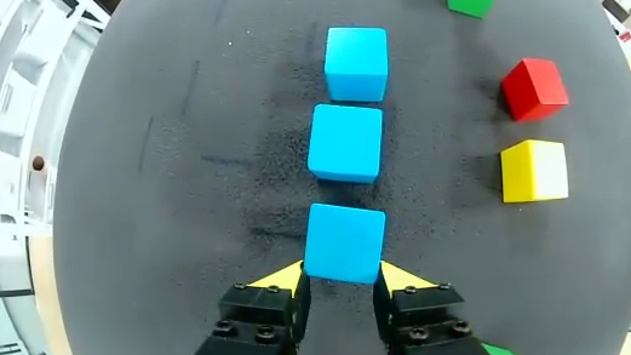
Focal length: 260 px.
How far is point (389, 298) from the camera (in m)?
0.08
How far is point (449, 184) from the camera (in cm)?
13.2
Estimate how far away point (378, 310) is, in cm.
9.5
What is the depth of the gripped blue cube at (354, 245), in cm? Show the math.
True size ≈ 2.9 cm
Opposite edges: (307, 239), (381, 249)
Size in pixels = √((381 - 307)² + (249 - 239)²) = 75 px
Distance = focal length × true size / size in pixels = 260 × 2.9 / 75 = 10.1 cm
